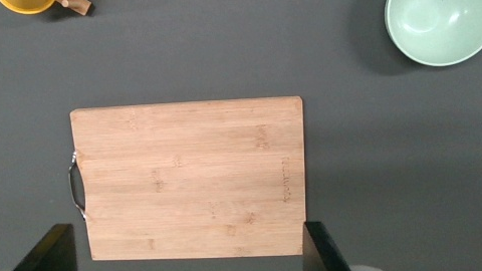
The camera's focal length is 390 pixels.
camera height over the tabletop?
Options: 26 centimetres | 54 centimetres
54 centimetres

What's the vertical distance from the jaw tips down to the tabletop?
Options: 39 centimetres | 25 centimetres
39 centimetres

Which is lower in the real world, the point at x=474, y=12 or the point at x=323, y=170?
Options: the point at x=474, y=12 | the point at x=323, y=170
the point at x=323, y=170

